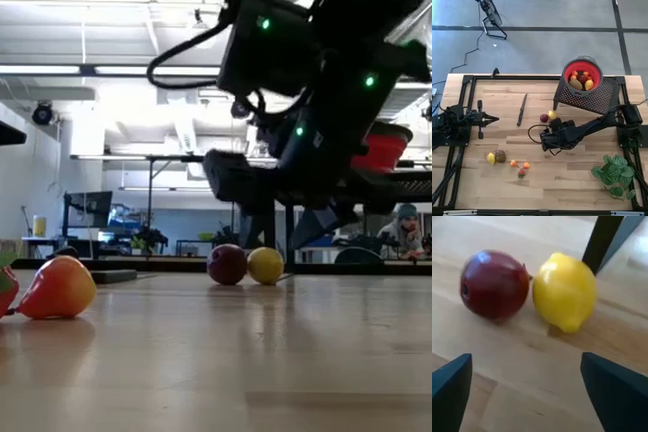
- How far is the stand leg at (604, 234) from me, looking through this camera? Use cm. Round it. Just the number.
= 16
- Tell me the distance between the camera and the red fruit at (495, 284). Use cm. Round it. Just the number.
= 13
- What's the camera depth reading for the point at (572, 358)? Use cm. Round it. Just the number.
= 16
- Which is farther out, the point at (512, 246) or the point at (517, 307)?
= point at (512, 246)
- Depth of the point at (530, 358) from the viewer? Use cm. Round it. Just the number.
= 15
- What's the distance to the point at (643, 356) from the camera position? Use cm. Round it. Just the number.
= 17
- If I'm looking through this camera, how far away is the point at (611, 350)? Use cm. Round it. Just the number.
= 17
